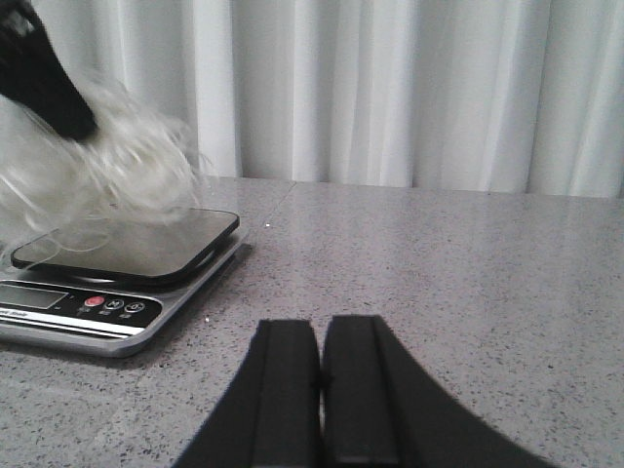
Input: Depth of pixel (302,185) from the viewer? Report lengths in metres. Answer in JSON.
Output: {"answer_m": 0.700}
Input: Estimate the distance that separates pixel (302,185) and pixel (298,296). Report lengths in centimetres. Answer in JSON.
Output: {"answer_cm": 34.4}
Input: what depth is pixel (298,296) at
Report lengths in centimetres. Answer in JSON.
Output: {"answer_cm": 37.4}
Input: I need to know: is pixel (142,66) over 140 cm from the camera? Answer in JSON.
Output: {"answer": false}
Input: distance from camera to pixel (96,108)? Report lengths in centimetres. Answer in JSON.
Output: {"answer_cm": 31.1}
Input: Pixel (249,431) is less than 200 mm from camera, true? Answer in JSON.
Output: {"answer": true}
